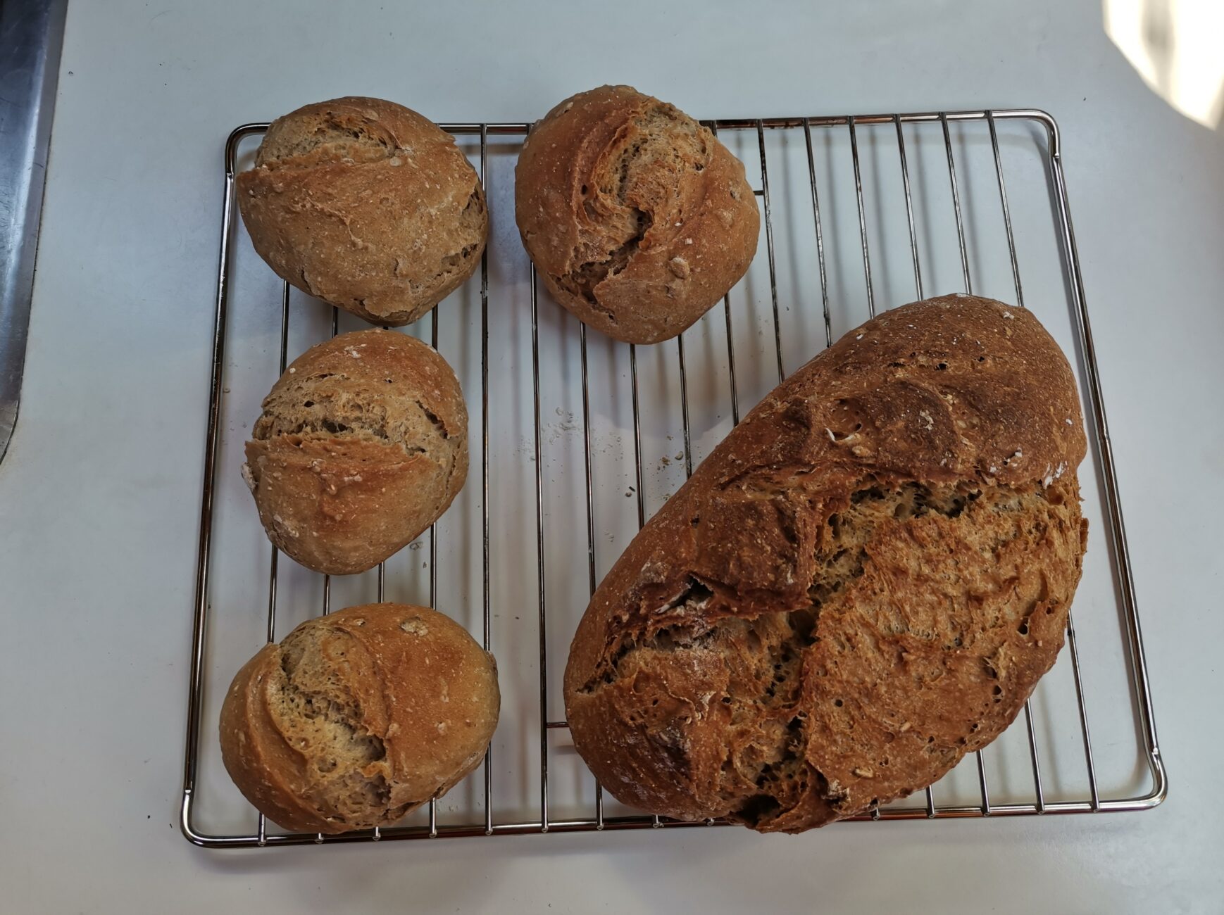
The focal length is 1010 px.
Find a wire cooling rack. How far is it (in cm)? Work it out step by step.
Position in the image: (673, 411)
Opposite edges: (196, 573), (1092, 352)
Size in pixels = √((1092 - 196)² + (573 - 352)²) = 923 px
True size ≈ 44.4 cm
Distance from the camera = focal length · true size / size in pixels = 1010 · 44.4 / 923 = 48.6 cm
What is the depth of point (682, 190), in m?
0.428
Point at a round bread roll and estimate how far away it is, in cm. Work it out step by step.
Position in the image: (358, 718)
Opposite edges: (225, 767), (495, 667)
Size in pixels = √((495 - 225)² + (767 - 667)²) = 288 px
True size ≈ 11.1 cm
Distance from the camera = focal length · true size / size in pixels = 1010 · 11.1 / 288 = 38.9 cm
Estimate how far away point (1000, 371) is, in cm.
39.5
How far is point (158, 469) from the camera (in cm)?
48.4
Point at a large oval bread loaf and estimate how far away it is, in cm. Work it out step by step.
Position in the image: (844, 578)
Opposite edges: (630, 802), (1060, 351)
Size in pixels = √((1060 - 630)² + (802 - 351)²) = 623 px
True size ≈ 23.3 cm
Distance from the camera = focal length · true size / size in pixels = 1010 · 23.3 / 623 = 37.8 cm
